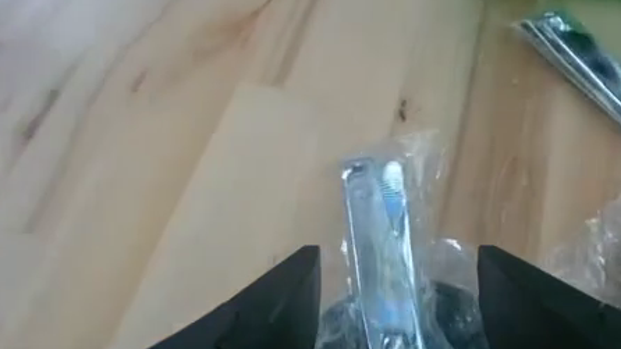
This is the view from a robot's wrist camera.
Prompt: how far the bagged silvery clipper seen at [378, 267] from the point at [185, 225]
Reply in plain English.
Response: Estimated: 75 mm.

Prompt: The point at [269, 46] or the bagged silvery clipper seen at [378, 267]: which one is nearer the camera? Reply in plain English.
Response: The bagged silvery clipper seen at [378, 267], I think.

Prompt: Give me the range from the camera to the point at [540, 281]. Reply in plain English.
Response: Close to 80 mm.

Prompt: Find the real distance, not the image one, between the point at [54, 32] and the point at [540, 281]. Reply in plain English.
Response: Best guess: 247 mm.

